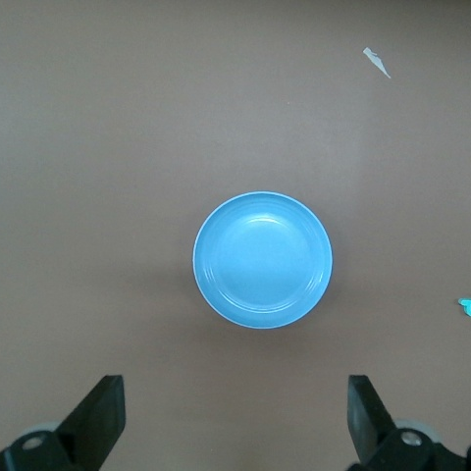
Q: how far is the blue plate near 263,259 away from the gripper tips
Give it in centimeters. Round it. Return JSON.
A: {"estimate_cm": 40}
